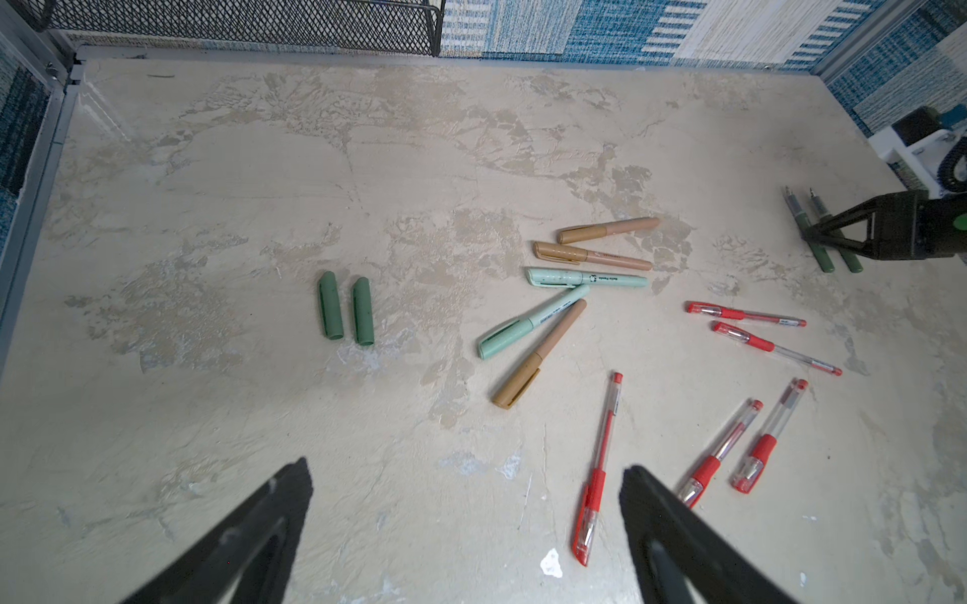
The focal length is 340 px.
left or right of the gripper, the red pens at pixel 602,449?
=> right
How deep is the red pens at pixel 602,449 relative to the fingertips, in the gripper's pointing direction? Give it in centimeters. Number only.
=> 14.3
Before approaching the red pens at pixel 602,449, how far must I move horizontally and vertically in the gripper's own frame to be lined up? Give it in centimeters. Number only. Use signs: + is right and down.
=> (12.3, 15.9)
